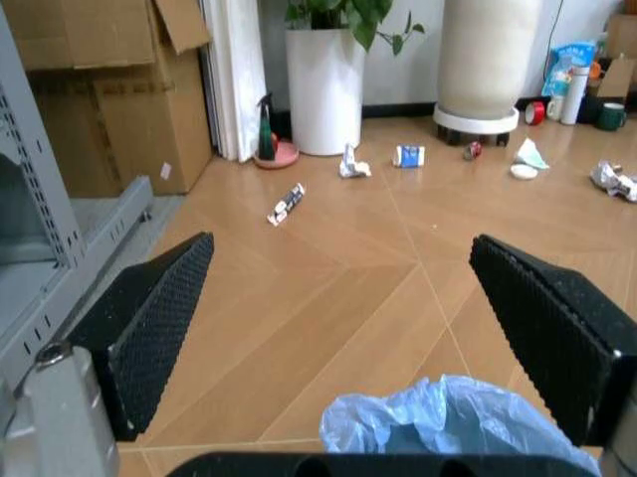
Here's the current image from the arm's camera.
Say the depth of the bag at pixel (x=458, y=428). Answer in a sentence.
Judging by eye, the bag at pixel (x=458, y=428) is 11.3 in from the camera.
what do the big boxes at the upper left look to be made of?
They look like brown cardboard.
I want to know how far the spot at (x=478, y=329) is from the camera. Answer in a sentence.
Relative to the camera, the spot at (x=478, y=329) sits at a depth of 27.3 in.
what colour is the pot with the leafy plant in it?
White
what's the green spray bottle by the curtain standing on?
It's standing on a round pinkish-red dish on the floor.
